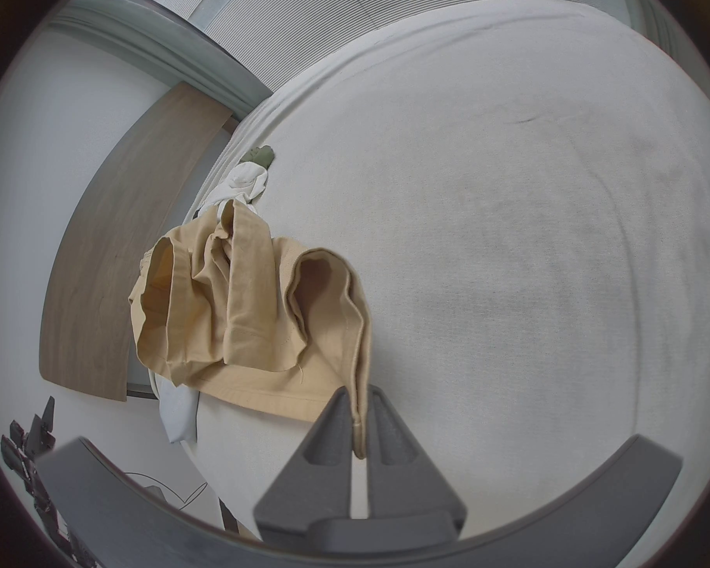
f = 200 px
how far is the spot at x=228, y=168 from the spot at x=390, y=290 in real life
I need it in cm. Roughly is fine.
Answer: 70 cm
Okay, the spot at x=454, y=395 versus the spot at x=423, y=116: which one's closer to the camera?
Answer: I'd say the spot at x=454, y=395.
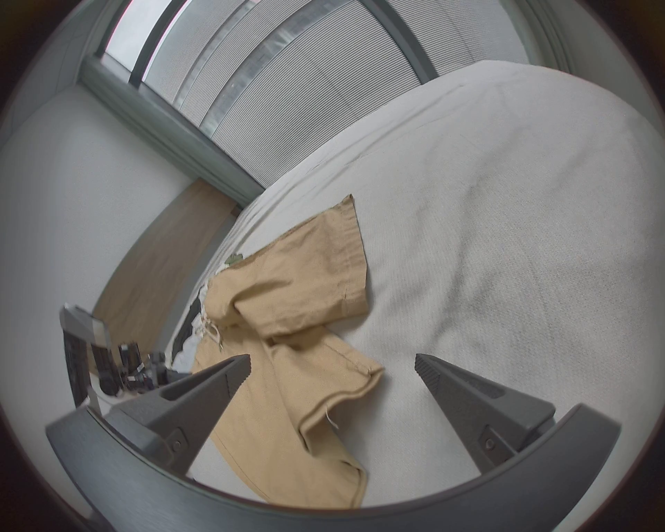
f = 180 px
how far is the spot at x=310, y=201 from the spot at x=408, y=124 in real life
I need it in cm. Roughly is fine.
Answer: 33 cm
Okay, the spot at x=371, y=367 versus the spot at x=425, y=123: which one's closer to the camera?
Answer: I'd say the spot at x=371, y=367.
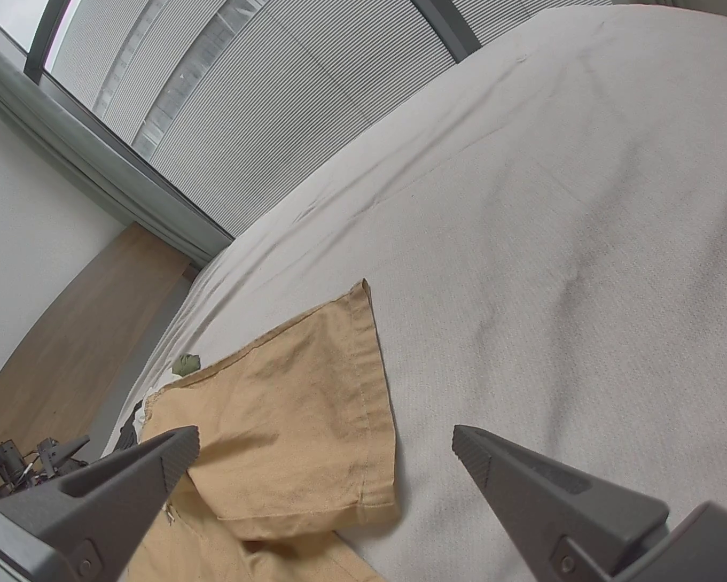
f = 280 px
how far is the spot at x=161, y=93 from the spot at x=283, y=43 in real life
I need it in cm. Roughly is fine.
Answer: 62 cm
Okay, the spot at x=199, y=261 versus the spot at x=447, y=363: which one's closer to the camera?
Answer: I'd say the spot at x=447, y=363.
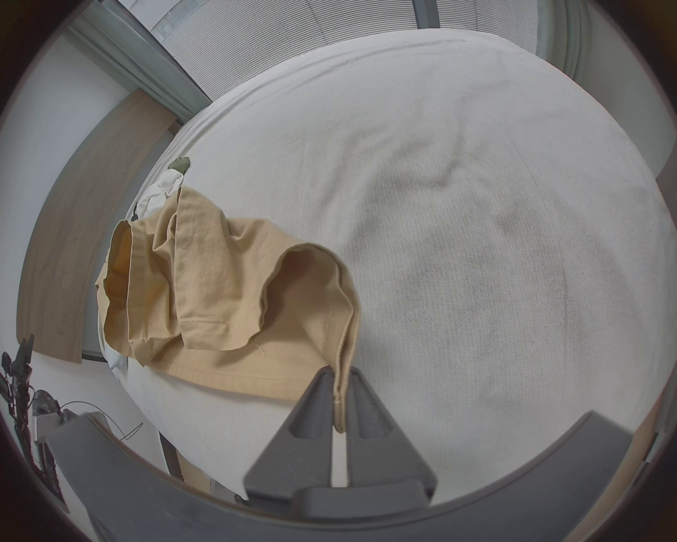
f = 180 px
how far is the spot at x=421, y=119 from the spot at x=190, y=160 in real life
I need it in cm. Roughly is fine.
Answer: 57 cm
Okay, the spot at x=190, y=160 versus the spot at x=260, y=230: which one's closer to the camera?
Answer: I'd say the spot at x=260, y=230.
